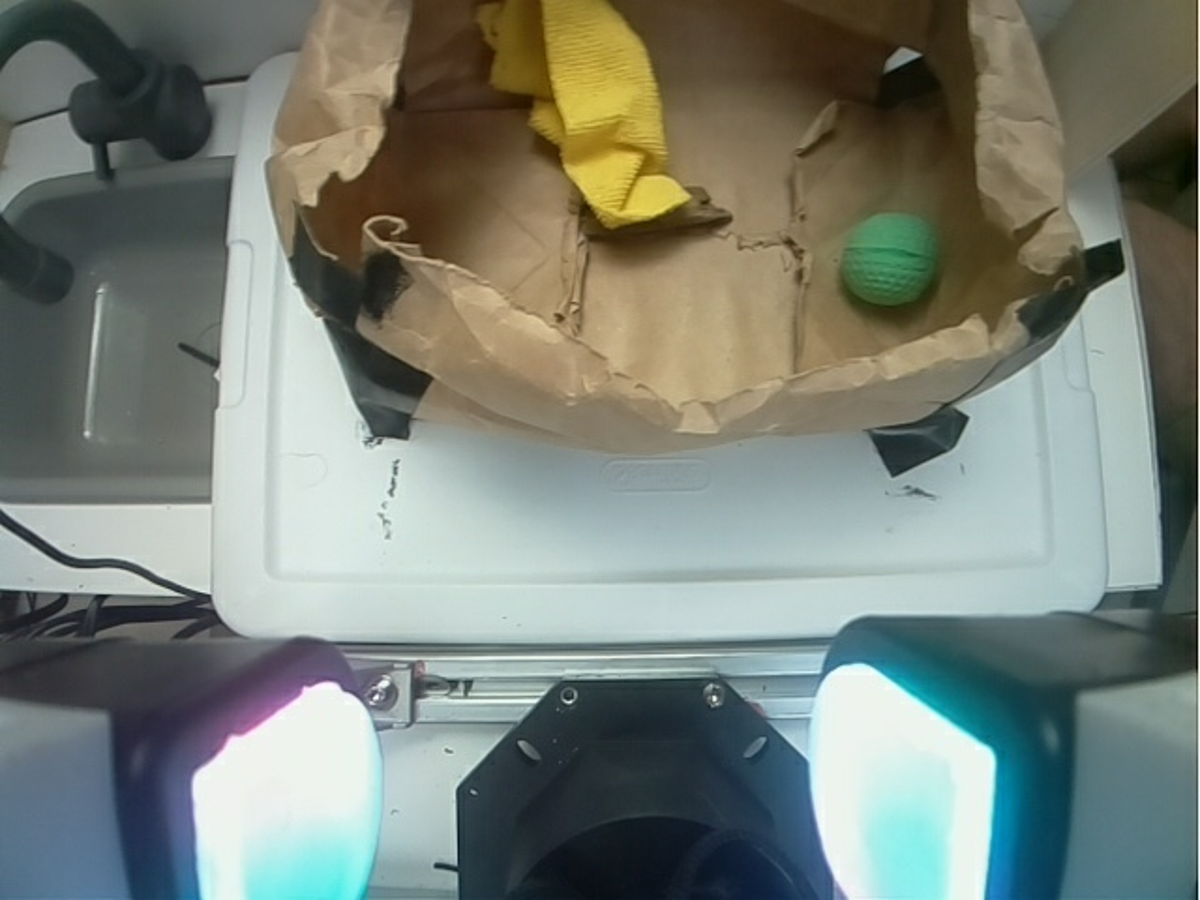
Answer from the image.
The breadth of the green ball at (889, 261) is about 38 mm.
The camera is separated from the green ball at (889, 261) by 248 mm.
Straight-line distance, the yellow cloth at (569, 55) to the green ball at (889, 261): 153 mm.
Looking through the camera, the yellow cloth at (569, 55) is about 236 mm away.
